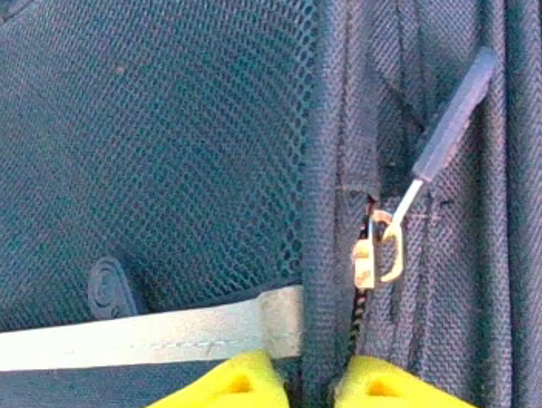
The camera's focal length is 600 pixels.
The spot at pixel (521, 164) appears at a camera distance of 10.5 cm.
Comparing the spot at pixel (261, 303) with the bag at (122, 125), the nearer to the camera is the spot at pixel (261, 303).
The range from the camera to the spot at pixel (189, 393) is 8.0 cm.
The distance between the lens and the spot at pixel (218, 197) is 10.7 cm.
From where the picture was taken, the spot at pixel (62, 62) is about 13.8 cm away.
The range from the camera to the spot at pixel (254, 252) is 9.8 cm.
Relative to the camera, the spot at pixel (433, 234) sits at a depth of 10.6 cm.
